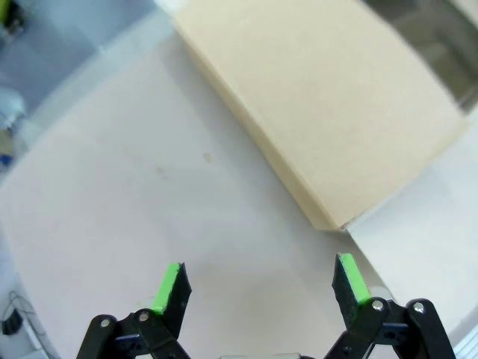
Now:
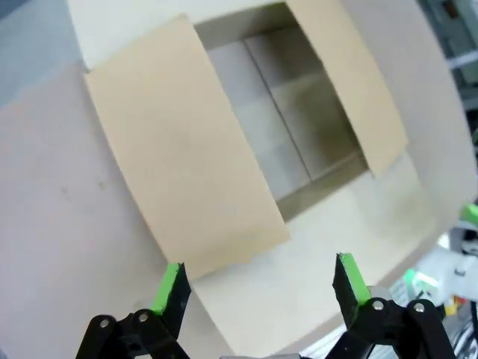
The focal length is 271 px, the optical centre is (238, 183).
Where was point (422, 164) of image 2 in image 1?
out of view
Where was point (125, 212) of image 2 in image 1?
[244, 183]
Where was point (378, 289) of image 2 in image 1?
on the gripper
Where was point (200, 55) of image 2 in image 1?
out of view
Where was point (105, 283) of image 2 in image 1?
[222, 280]
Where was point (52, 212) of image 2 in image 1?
[151, 197]
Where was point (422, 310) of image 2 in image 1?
on the gripper
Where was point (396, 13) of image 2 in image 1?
out of view
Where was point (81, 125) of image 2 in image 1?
[180, 97]
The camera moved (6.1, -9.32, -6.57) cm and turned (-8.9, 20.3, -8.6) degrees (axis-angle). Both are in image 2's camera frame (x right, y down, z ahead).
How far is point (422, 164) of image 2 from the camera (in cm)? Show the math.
Same point in image 1: out of view, so can't triangulate
Depth ≈ 50.0 cm
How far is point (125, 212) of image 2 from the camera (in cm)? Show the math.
Same point in image 1: (244, 183)
Lens distortion: too large to triangulate
Depth ≈ 35.1 cm
